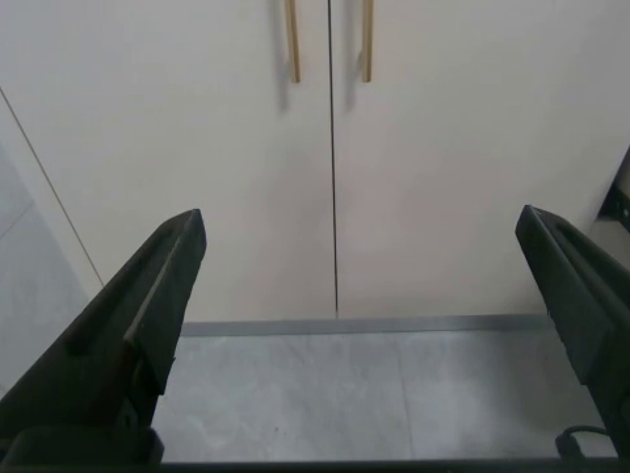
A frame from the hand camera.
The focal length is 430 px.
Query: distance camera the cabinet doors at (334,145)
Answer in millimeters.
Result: 583
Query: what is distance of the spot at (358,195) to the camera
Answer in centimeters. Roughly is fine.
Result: 64
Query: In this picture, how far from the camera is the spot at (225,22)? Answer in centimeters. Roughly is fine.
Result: 48
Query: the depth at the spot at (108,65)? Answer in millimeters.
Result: 520
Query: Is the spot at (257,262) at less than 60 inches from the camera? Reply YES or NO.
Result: YES
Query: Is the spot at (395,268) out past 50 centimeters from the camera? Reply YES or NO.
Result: YES
